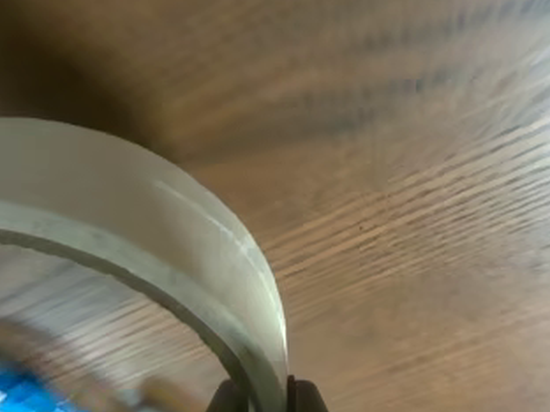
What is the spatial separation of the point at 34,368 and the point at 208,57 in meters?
0.107

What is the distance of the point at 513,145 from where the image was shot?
0.122 m

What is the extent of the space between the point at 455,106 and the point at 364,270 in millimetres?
46

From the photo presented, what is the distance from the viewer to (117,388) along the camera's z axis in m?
0.166

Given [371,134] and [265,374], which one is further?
[371,134]

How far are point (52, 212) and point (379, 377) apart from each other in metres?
0.119

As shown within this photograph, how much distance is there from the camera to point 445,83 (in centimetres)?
11.4

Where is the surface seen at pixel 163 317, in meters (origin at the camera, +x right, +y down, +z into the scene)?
(-0.029, 0.029, 0.151)

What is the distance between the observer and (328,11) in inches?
4.22

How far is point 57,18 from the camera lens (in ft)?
0.358

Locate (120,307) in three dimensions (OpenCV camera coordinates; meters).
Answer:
(-0.040, 0.026, 0.149)

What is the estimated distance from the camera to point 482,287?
143 millimetres

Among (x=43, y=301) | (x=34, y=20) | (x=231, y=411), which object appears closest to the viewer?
(x=231, y=411)

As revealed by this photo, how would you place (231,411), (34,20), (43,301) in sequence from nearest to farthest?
(231,411), (34,20), (43,301)

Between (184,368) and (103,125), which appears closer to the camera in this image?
(103,125)

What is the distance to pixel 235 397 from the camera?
0.276 feet

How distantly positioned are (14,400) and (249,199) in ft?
0.334

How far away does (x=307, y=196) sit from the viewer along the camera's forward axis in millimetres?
130

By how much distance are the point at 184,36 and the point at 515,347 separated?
0.385 ft

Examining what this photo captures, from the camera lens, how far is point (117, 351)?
6.23 inches

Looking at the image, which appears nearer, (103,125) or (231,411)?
(231,411)

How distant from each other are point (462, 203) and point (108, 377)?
109 mm

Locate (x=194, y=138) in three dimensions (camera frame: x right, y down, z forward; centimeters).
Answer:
(-1.7, -1.5, 12.2)
